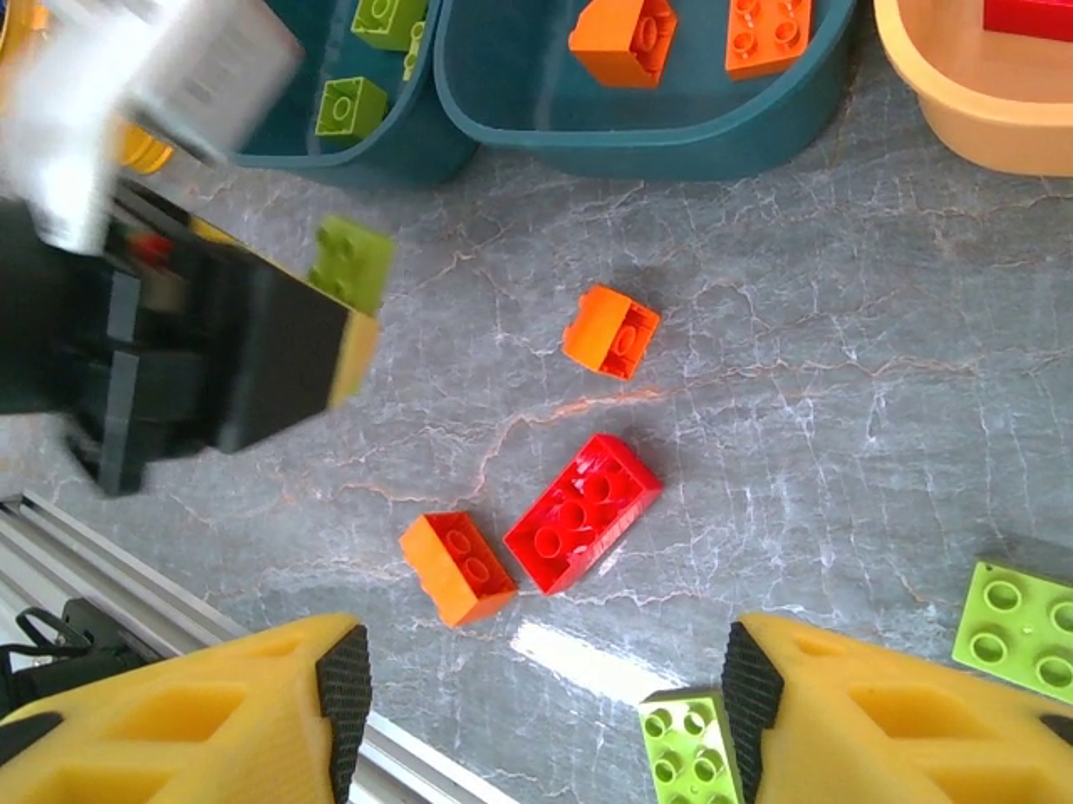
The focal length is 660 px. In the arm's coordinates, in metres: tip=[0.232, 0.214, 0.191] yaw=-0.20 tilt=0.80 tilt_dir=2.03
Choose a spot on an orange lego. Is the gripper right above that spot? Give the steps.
Orange lego: at (621, 41)
Where the gripper would land: (803, 551)
Gap right in the picture: about -0.049 m
Gap up in the picture: about 0.202 m
Picture right, in the arm's axes = (cos(yaw), sin(yaw)) = (cos(-0.20), sin(-0.20)) = (0.980, -0.199)
Picture up, in the arm's axes = (-sin(yaw), cos(yaw)) = (0.199, 0.980)
Move = gap right * picture right + gap up * picture up = -0.049 * (0.980, -0.199) + 0.202 * (0.199, 0.980) = (-0.008, 0.208) m
New position = tip + move = (0.232, 0.214) + (-0.008, 0.208) = (0.224, 0.422) m
Length of the move = sqrt((-0.008)^2 + 0.208^2) = 0.208 m
Lined up (within 0.02 m)? 0.208 >= 0.02, so no
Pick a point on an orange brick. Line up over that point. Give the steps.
Orange brick: at (448, 553)
Where the gripper would land: (803, 551)
Gap right in the picture: about -0.140 m
Gap up in the picture: about -0.004 m
Picture right, in the arm's axes = (cos(yaw), sin(yaw)) = (cos(-0.20), sin(-0.20)) = (0.980, -0.199)
Picture up, in the arm's axes = (-sin(yaw), cos(yaw)) = (0.199, 0.980)
Move = gap right * picture right + gap up * picture up = -0.140 * (0.980, -0.199) + (-0.004) * (0.199, 0.980) = (-0.138, 0.024) m
New position = tip + move = (0.232, 0.214) + (-0.138, 0.024) = (0.094, 0.238) m
Length of the move = sqrt((-0.138)^2 + 0.024^2) = 0.140 m
Lined up before moving (within 0.02 m)? 0.140 >= 0.02, so no
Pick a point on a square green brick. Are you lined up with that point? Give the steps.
Square green brick: at (1015, 632)
Where the gripper would land: (803, 551)
Gap right in the picture: about 0.062 m
Gap up in the picture: about -0.019 m
Picture right, in the arm's axes = (cos(yaw), sin(yaw)) = (cos(-0.20), sin(-0.20)) = (0.980, -0.199)
Picture up, in the arm's axes = (-sin(yaw), cos(yaw)) = (0.199, 0.980)
Move = gap right * picture right + gap up * picture up = 0.062 * (0.980, -0.199) + (-0.019) * (0.199, 0.980) = (0.057, -0.031) m
New position = tip + move = (0.232, 0.214) + (0.057, -0.031) = (0.289, 0.183) m
Length of the move = sqrt(0.057^2 + (-0.031)^2) = 0.065 m
Lined up (within 0.02 m)? 0.065 >= 0.02, so no
